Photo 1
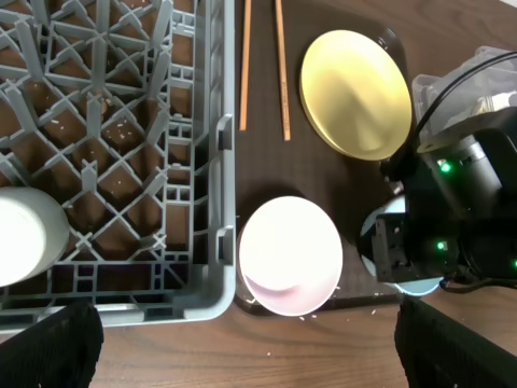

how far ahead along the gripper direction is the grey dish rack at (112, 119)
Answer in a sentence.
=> Depth-wise, along the approach, the grey dish rack at (112, 119) lies in front of the fingers by 10.7 inches.
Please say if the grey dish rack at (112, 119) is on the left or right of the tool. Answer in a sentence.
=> Aligning the TCP with the grey dish rack at (112, 119) requires a shift to the left.
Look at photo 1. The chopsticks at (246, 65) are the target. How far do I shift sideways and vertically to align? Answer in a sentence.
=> The end effector points straight at the chopsticks at (246, 65) after shifting 0.1 inches to the right and 1.1 inches up.
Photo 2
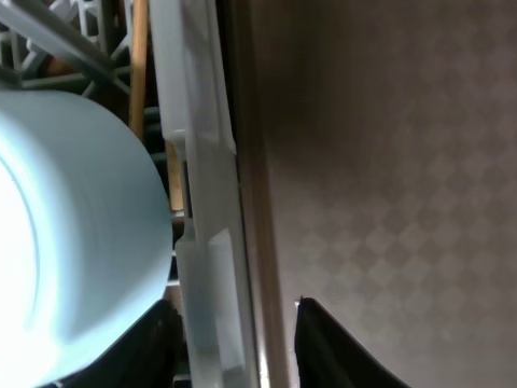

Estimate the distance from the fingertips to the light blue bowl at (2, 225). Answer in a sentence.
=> The light blue bowl at (2, 225) sits 2.7 inches from the gripper's fingertips.
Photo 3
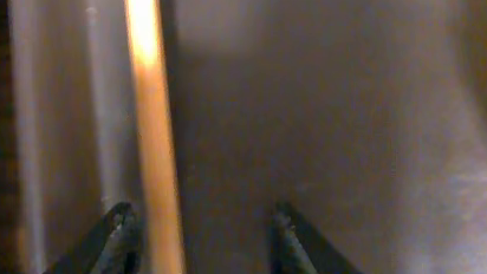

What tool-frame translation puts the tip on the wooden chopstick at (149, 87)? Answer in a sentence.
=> The gripper-frame move from the fingertips to the wooden chopstick at (149, 87) is 0.4 inches to the left, 1.2 inches up and 0.6 inches forward.
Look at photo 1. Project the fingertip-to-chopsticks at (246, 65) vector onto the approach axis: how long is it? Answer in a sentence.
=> The approach-axis offset between the TCP and the chopsticks at (246, 65) is 14.7 inches.
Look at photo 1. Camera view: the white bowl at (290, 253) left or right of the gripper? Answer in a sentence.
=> To grasp the white bowl at (290, 253), the jaws have to slide right.
